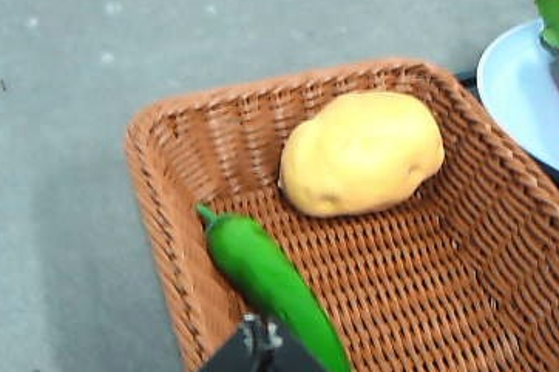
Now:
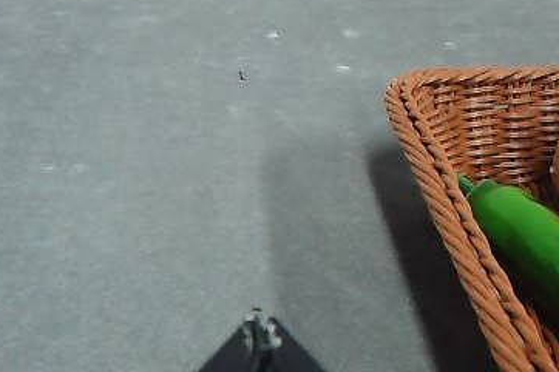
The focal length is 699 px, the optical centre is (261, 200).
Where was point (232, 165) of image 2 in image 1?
[2, 207]
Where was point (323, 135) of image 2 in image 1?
[90, 150]
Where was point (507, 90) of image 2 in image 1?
[238, 108]
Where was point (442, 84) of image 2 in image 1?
[179, 115]
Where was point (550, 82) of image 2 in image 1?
[274, 95]
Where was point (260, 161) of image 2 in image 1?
[29, 196]
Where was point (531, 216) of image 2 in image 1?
[255, 250]
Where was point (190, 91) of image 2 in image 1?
out of view
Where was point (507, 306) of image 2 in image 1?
out of view
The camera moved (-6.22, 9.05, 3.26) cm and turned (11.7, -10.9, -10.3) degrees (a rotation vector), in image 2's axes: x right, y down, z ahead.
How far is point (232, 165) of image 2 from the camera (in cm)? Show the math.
Match in image 1: (2, 207)
Lens distortion: small
Corrected for the turn = (2, 207) rotated by (-11.7, 10.9, 10.3) degrees = (132, 314)
Parallax in y = 314 - 165 = 149 px
Pixels from centre = 314 - 200 = 114 px
Depth = (focal length * move down - pixels from centre * move ahead) / parallax = (699 * 9.05 - 114 * 3.26) / 149 = (6325.95 - 371.64) / 149 = 5954.31 / 149 = 40.0 cm
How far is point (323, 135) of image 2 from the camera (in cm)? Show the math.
Match in image 1: (90, 150)
Lens distortion: small
Corrected for the turn = (90, 150) rotated by (-11.7, 10.9, 10.3) degrees = (224, 275)
Parallax in y = 275 - 135 = 140 px
Pixels from centre = 275 - 200 = 75 px
Depth = (focal length * move down - pixels from centre * move ahead) / parallax = (699 * 9.05 - 75 * 3.26) / 140 = (6325.95 - 244.5) / 140 = 6081.45 / 140 = 43.4 cm
